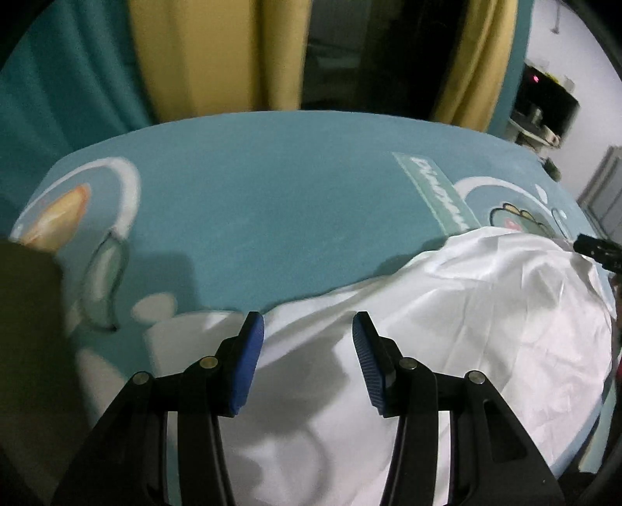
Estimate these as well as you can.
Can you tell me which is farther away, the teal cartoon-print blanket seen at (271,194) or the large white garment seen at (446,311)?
the teal cartoon-print blanket
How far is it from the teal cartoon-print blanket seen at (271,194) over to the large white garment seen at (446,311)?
17.0 cm
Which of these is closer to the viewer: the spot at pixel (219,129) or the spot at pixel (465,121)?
the spot at pixel (219,129)
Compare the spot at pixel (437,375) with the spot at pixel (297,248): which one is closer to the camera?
the spot at pixel (437,375)
